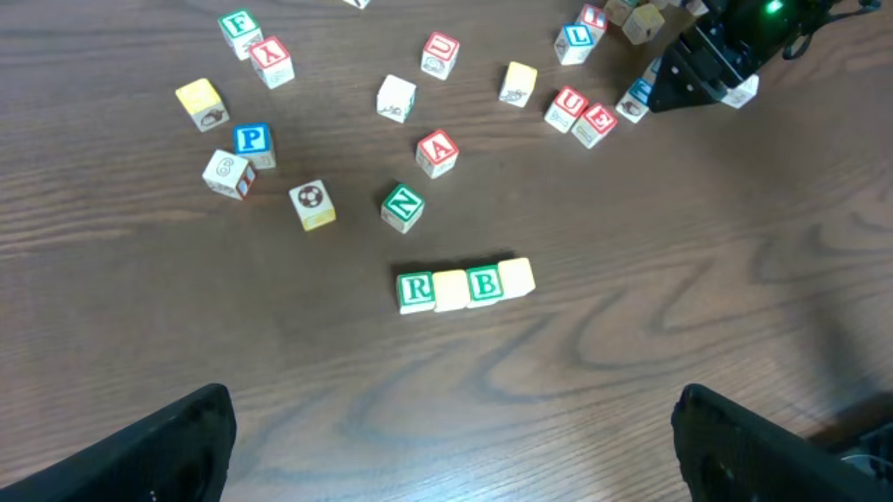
Input: Tell me the distance between the camera and the plain block at 311,201.
Output: 40.0 centimetres
Input: Let's figure out how wide the pale yellow-faced cube at 451,280 is.
Output: 3.0 centimetres
Input: Please estimate how far the pale yellow-faced cube at 451,280 lies from the plain block at 311,201.
Output: 14.1 centimetres
